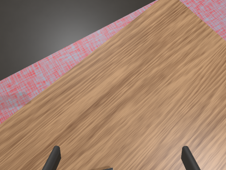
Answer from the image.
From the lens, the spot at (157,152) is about 30 centimetres away.
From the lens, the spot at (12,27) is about 113 centimetres away.
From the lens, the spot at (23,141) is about 29 centimetres away.
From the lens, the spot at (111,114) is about 31 centimetres away.
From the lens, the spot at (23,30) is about 113 centimetres away.
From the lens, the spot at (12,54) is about 108 centimetres away.
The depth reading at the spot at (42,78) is 32 centimetres.
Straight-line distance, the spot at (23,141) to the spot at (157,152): 21 centimetres.
